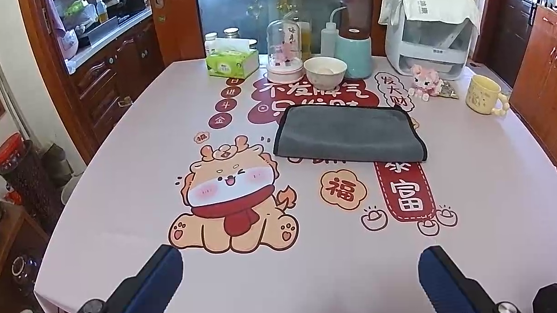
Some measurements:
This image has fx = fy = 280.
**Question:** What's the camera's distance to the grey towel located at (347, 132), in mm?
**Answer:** 574 millimetres from the camera.

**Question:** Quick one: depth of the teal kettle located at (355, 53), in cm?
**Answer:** 71.3 centimetres, roughly.

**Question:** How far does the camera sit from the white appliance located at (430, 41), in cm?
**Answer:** I'd say 71.5 centimetres.

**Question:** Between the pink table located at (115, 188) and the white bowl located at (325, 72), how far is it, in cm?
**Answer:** Just about 58.4 centimetres.

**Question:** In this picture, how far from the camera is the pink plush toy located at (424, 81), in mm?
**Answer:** About 674 millimetres.

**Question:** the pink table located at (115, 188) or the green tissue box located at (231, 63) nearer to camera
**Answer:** The pink table is closest.

